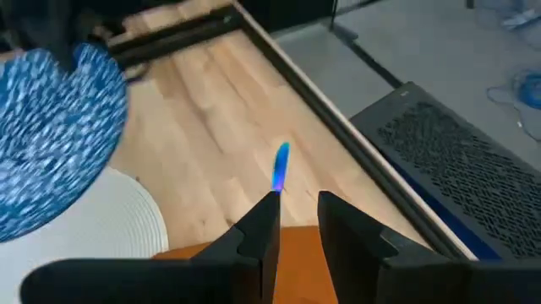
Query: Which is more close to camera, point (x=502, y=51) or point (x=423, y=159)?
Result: It's point (x=423, y=159).
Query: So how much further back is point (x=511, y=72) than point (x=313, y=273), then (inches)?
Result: Roughly 49.2 inches.
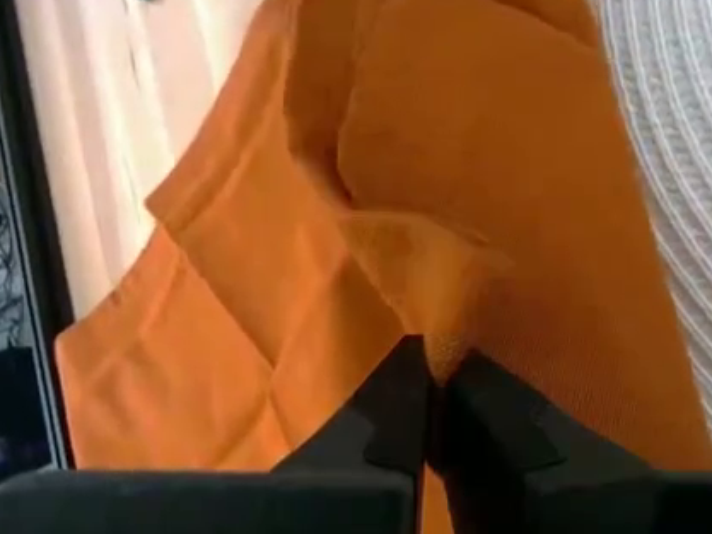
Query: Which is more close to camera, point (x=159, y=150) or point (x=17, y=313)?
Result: It's point (x=159, y=150).
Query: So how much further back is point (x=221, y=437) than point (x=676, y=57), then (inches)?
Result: Roughly 4.6 inches.
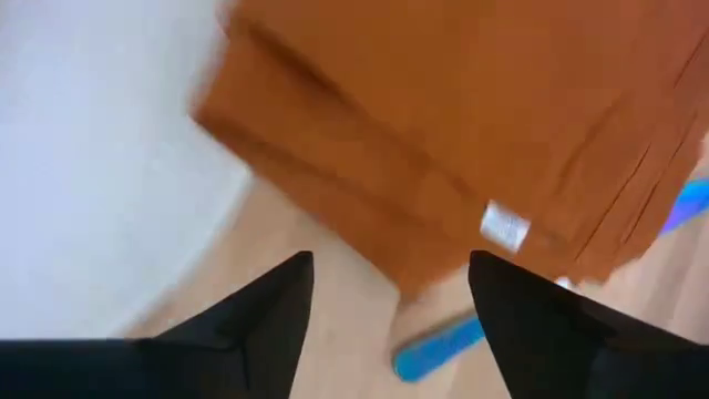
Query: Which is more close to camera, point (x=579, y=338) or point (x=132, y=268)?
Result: It's point (x=579, y=338).
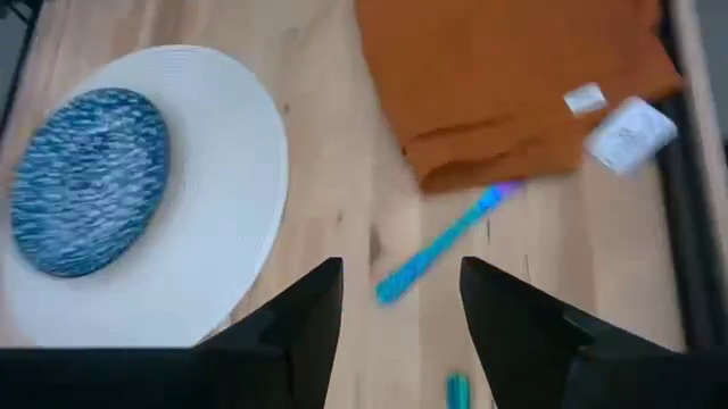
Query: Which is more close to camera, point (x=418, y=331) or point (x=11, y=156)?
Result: It's point (x=418, y=331).
